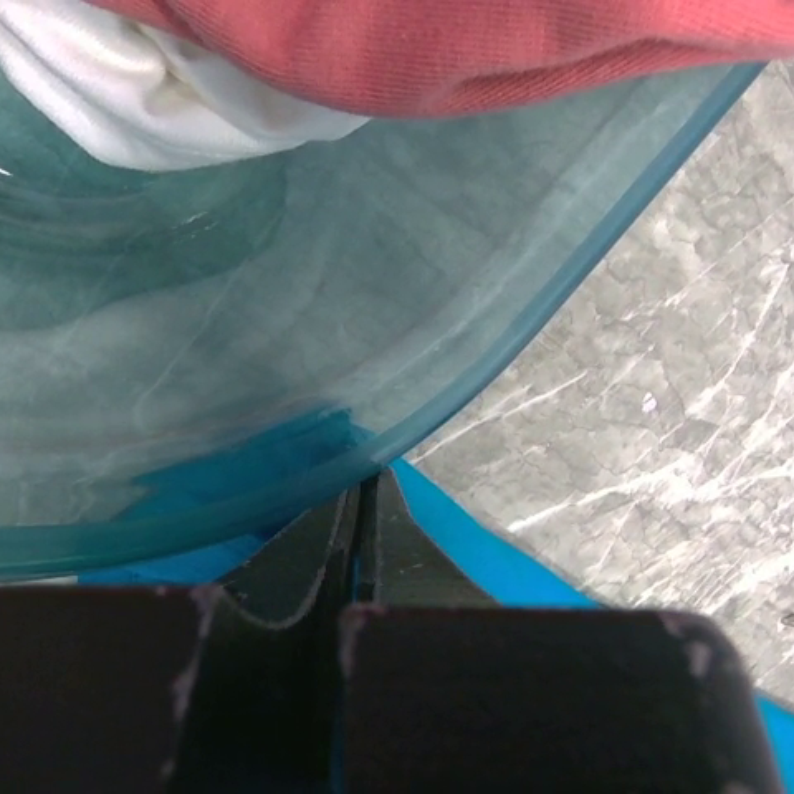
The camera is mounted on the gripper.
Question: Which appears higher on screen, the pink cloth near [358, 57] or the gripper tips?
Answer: In the photo, the pink cloth near [358, 57] appears higher than the gripper tips.

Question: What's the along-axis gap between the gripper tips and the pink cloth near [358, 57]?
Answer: 0.7 cm along the approach axis.

